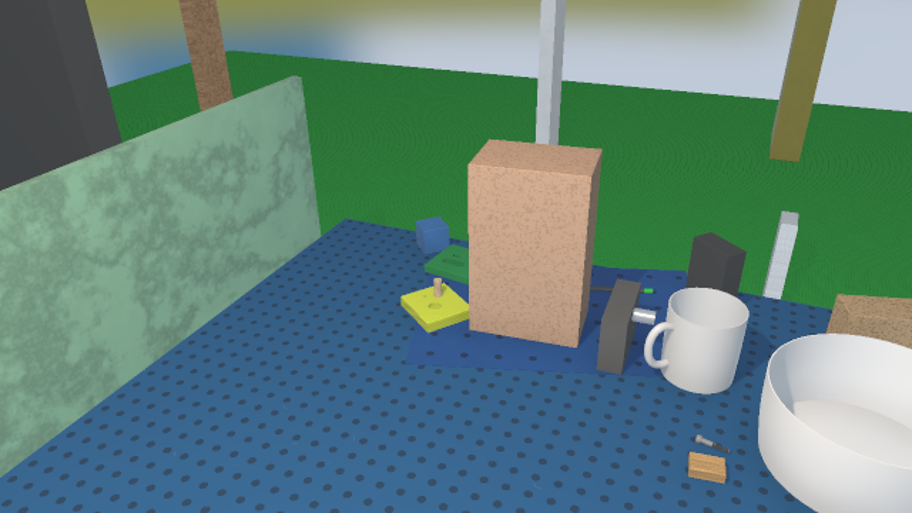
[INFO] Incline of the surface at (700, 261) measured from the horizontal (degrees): 90
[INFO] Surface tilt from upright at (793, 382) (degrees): 6
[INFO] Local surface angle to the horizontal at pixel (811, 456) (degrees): 87
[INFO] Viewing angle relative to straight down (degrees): 61
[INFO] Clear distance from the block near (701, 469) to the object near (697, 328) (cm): 11.9
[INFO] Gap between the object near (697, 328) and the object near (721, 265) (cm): 8.6
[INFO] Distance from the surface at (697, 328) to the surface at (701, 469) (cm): 16.7
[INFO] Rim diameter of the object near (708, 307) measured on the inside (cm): 9.1
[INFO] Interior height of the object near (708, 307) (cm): 9.7
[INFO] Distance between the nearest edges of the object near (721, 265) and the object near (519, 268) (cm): 15.5
